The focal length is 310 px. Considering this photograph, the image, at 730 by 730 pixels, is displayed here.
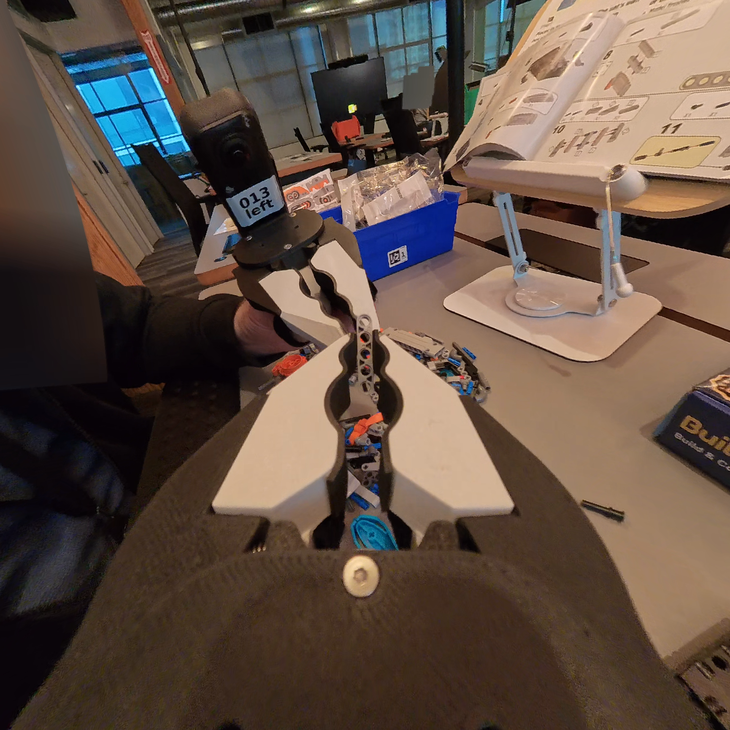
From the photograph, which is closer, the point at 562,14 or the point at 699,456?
the point at 699,456

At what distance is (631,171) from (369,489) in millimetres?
319

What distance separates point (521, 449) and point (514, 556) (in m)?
0.028

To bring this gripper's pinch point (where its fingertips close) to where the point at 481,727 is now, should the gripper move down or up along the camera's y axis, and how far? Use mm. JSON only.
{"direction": "down", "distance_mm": 58}

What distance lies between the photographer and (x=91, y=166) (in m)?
3.838

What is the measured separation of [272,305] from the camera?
0.198 meters

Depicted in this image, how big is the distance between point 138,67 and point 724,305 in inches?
279.14

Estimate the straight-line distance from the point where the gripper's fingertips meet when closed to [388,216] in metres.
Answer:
0.554

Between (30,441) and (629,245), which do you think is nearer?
(30,441)

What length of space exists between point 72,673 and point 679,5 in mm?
479

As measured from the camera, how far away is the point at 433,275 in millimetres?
557

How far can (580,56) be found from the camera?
0.928 ft

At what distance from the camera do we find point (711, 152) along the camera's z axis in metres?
0.201

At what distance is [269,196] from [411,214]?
367 millimetres

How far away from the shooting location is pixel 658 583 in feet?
0.605

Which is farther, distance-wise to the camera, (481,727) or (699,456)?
(699,456)

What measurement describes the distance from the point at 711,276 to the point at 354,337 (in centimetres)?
53.7

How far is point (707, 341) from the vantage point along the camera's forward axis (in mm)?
317

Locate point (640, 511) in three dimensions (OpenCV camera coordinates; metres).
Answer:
(0.193, 0.102, 0.214)

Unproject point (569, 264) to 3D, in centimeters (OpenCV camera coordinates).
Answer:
(32.9, -16.2, 49.3)

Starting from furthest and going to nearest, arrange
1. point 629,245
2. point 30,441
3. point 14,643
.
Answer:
point 629,245 → point 30,441 → point 14,643

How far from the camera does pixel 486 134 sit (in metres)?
0.334

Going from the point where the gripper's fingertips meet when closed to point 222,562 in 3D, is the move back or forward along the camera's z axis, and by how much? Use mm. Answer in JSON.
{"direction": "back", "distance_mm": 101}

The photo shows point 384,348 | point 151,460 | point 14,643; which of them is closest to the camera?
point 384,348

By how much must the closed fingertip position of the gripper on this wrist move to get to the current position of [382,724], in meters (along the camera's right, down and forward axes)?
(0.002, 0.058, -0.116)

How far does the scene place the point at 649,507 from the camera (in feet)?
0.706

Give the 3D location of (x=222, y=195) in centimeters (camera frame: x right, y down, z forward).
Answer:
(-10.0, -11.8, 21.4)
